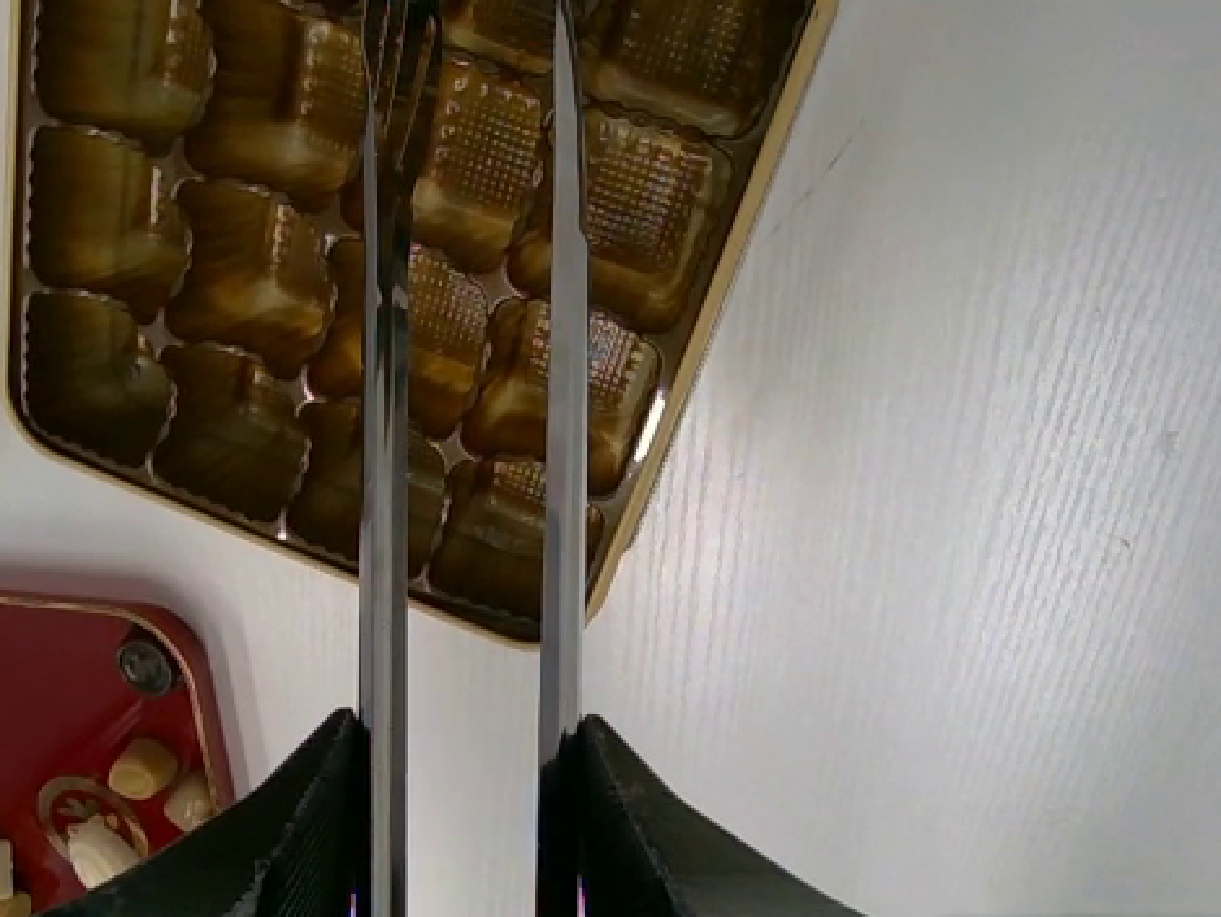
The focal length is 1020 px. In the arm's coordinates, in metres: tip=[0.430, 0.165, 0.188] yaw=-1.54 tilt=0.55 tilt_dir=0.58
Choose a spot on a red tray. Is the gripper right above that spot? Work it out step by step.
Red tray: at (1, 700)
Going straight down, the gripper lands at: (615, 506)
Offset right in the image ~ -0.262 m
Offset up in the image ~ -0.130 m
Image right, in the arm's axes = (cos(yaw), sin(yaw)) = (cos(-1.54), sin(-1.54)) = (0.031, -1.000)
Image up, in the arm's axes = (-sin(yaw), cos(yaw)) = (1.000, 0.031)
Move = offset right * image right + offset up * image up = -0.262 * (0.031, -1.000) + (-0.130) * (1.000, 0.031) = (-0.138, 0.258) m
Target = tip + move = (0.430, 0.165) + (-0.138, 0.258) = (0.292, 0.423) m
Length of the move = sqrt((-0.138)**2 + 0.258**2) = 0.293 m
Lined up (within 0.02 m)? 0.293 >= 0.02, so no
